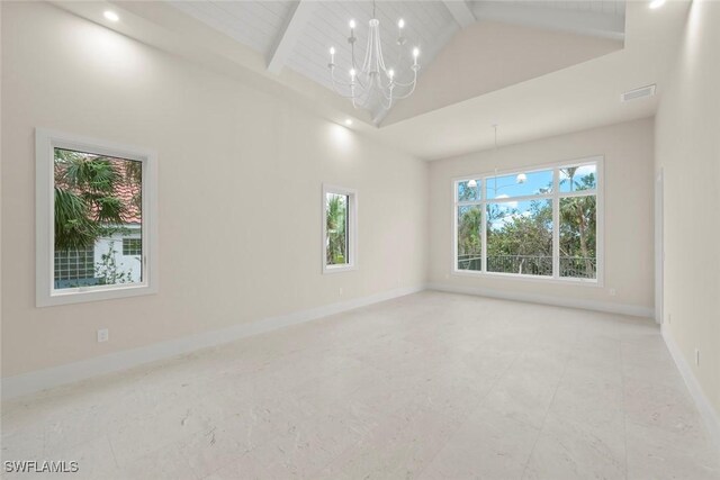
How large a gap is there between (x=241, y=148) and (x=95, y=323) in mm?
2432

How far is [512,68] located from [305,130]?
295cm

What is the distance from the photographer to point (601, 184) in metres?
5.41

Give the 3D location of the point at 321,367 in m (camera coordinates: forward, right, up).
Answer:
(3.08, -0.38, -1.26)

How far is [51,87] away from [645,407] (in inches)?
215

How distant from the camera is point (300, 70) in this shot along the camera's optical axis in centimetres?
427

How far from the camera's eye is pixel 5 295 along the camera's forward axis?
8.12 feet

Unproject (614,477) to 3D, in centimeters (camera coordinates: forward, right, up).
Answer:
(164, 135, -125)

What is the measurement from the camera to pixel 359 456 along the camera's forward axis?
1804 millimetres

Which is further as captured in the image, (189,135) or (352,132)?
(352,132)

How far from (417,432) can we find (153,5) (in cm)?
431

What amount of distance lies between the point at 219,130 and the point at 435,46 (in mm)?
3478

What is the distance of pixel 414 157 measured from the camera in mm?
7324

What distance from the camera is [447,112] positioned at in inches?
191

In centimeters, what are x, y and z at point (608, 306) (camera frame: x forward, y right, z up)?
(532, 424, -113)

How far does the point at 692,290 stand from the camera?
101 inches

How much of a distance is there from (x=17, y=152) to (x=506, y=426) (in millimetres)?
4274

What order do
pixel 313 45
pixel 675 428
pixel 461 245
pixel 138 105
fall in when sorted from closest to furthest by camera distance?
1. pixel 675 428
2. pixel 138 105
3. pixel 313 45
4. pixel 461 245

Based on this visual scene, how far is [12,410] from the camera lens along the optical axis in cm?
231

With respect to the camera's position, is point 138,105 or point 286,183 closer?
point 138,105

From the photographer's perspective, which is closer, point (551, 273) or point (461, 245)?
point (551, 273)

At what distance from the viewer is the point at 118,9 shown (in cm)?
277

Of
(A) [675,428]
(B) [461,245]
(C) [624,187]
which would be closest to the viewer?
(A) [675,428]
